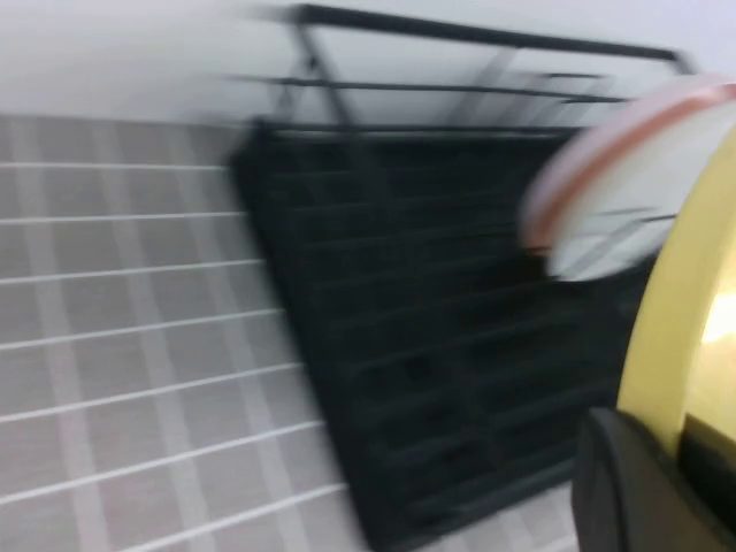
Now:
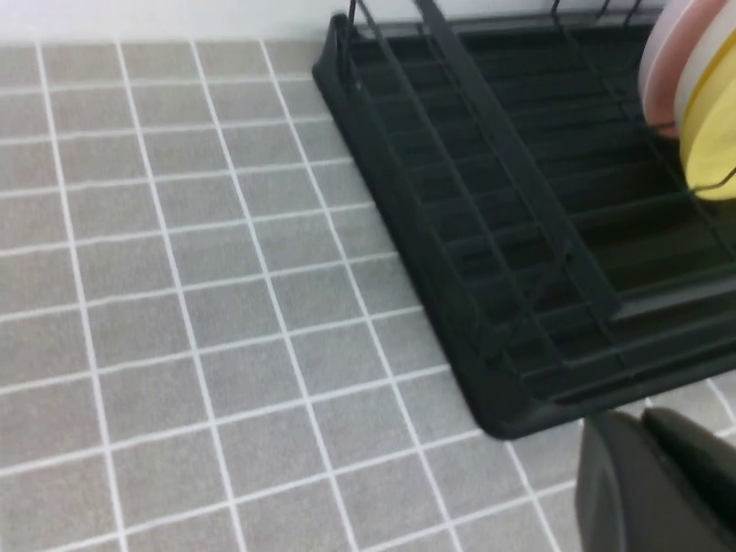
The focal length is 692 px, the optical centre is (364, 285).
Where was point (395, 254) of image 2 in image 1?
[300, 365]
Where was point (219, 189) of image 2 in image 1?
[123, 290]
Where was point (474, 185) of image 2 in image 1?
[376, 297]
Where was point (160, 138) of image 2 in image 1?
[60, 230]
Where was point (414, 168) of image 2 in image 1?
[323, 280]
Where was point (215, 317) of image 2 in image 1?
[119, 438]
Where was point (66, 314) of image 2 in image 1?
out of view
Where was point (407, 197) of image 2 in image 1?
[317, 311]
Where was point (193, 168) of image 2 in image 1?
[96, 266]
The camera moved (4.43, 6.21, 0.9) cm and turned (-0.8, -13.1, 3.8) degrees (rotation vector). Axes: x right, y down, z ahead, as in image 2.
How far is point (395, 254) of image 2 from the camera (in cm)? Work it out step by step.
Same point in image 1: (300, 365)
Lens distortion: small
Corrected for the turn = (300, 365) rotated by (0.8, 13.1, -3.8) degrees = (464, 354)
Disparity in y = 354 - 254 = 100 px
Pixels from centre = 354 - 285 = 69 px
Depth = (focal length · move down - pixels from centre · move ahead) / disparity = (692 · 6.21 - 69 · 0.9) / 100 = (4297.32 - 62.1) / 100 = 4235.22 / 100 = 42.4 cm
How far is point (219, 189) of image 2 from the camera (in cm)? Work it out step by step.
Same point in image 1: (123, 290)
Lens distortion: small
Corrected for the turn = (123, 290) rotated by (0.8, 13.1, -3.8) degrees = (290, 290)
Disparity in y = 290 - 189 = 101 px
Pixels from centre = 290 - 285 = 5 px
Depth = (focal length · move down - pixels from centre · move ahead) / disparity = (692 · 6.21 - 5 · 0.9) / 101 = (4297.32 - 4.5) / 101 = 4292.82 / 101 = 42.5 cm
